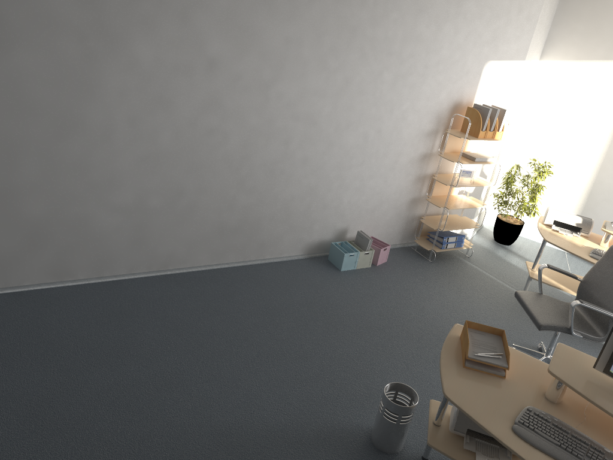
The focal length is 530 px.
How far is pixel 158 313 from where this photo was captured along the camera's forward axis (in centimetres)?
407

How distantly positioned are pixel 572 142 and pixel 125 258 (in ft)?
17.2

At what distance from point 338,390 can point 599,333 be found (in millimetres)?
2002

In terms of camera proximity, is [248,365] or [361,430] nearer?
[361,430]

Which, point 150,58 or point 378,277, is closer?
point 150,58

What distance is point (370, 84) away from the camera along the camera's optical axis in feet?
15.9

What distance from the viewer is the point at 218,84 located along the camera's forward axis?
412 centimetres

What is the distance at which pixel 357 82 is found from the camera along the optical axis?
15.6 feet

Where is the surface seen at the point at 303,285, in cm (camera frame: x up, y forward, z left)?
(-50, 484, 3)

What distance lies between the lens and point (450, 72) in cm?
525

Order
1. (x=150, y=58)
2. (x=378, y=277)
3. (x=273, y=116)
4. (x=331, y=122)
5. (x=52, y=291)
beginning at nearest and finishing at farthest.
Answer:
1. (x=150, y=58)
2. (x=52, y=291)
3. (x=273, y=116)
4. (x=331, y=122)
5. (x=378, y=277)

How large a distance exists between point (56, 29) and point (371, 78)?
8.55 ft

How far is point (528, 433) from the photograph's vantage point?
2.45 metres

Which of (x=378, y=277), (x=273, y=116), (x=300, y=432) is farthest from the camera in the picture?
(x=378, y=277)

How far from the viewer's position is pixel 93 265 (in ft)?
14.0

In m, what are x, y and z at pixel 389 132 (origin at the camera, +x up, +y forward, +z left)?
(0.96, 5.20, -0.81)

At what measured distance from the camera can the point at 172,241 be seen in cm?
453

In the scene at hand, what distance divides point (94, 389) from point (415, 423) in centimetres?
204

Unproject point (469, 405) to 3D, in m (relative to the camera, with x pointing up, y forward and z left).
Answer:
(-0.86, 2.59, -0.79)

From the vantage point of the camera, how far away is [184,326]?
3.98m

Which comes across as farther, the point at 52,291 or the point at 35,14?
the point at 52,291

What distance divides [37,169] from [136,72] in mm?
980

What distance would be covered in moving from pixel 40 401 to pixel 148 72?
2.30m
